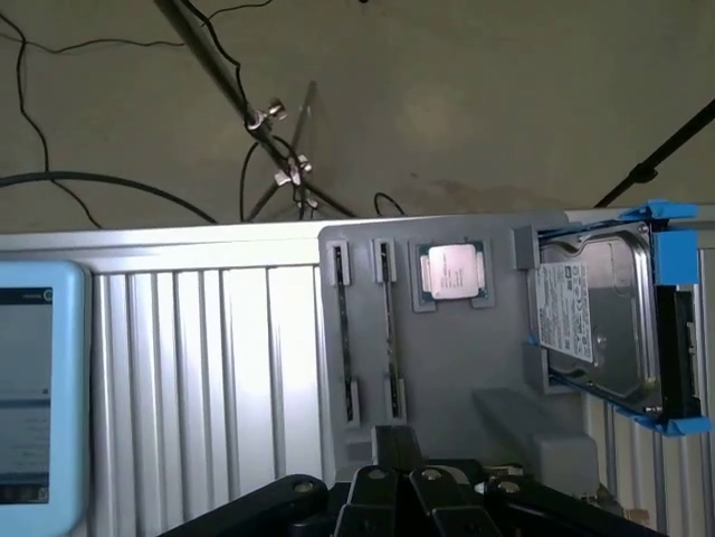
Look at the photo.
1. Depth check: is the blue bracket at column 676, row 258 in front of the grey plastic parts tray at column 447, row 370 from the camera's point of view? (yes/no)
yes
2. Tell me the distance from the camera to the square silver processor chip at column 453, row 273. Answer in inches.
13.8 inches
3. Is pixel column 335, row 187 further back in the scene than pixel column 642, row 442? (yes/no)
yes
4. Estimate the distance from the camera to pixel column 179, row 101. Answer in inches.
48.2 inches
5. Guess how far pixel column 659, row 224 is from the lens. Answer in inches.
8.4 inches
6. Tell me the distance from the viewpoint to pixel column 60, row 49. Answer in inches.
48.4 inches
